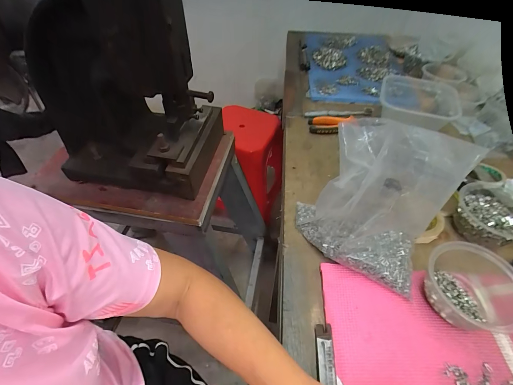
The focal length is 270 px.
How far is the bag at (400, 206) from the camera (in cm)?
39.1
